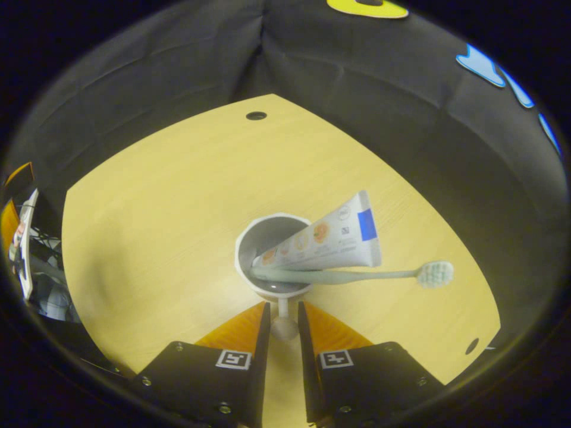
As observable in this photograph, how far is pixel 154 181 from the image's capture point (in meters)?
0.341

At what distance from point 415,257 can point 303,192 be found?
0.233 metres

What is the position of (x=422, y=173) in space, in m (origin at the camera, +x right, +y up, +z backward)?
(0.307, 0.113, -0.356)

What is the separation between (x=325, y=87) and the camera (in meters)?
0.447

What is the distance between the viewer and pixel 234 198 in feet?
1.045

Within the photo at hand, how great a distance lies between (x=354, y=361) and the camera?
5.6cm

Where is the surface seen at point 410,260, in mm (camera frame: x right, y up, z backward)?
(210, -82, -270)

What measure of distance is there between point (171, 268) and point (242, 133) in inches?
14.78

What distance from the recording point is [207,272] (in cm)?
24.2

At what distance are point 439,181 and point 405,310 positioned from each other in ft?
1.002

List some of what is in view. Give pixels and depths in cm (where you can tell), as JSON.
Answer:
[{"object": "desktop", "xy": [159, 207], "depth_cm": 30.2}, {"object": "white cup", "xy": [262, 238]}]

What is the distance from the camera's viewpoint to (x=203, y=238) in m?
0.272

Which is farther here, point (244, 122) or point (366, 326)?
point (244, 122)

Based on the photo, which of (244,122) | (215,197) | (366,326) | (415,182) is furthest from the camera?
(244,122)

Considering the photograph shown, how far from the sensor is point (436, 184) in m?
0.333

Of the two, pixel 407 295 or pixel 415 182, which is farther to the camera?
pixel 415 182

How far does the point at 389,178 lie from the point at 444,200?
0.466 ft

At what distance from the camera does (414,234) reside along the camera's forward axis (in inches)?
11.94
